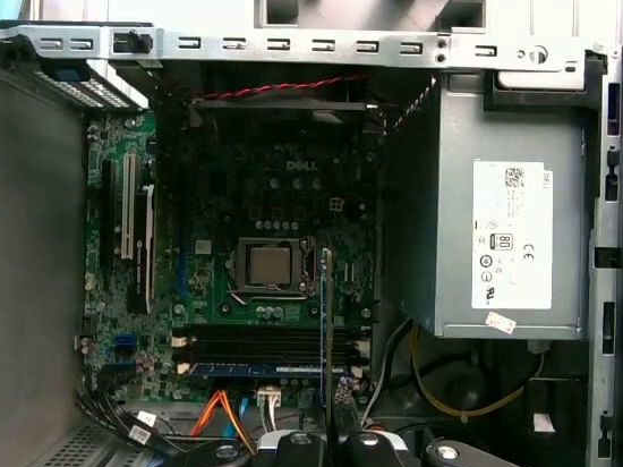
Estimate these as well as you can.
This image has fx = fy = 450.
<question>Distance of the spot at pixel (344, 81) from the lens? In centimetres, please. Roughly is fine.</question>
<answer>Around 23 centimetres.</answer>
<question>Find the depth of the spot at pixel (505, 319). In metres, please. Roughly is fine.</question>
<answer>Its depth is about 0.24 metres.</answer>
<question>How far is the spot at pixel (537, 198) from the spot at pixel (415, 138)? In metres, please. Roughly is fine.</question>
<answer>approx 0.08 metres</answer>
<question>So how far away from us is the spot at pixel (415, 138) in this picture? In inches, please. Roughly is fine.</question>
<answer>Somewhere near 11 inches.</answer>
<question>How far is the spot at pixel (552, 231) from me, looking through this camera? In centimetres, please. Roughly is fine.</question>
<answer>That's 24 centimetres.</answer>
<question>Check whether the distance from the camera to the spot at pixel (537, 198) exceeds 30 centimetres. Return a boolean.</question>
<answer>false</answer>
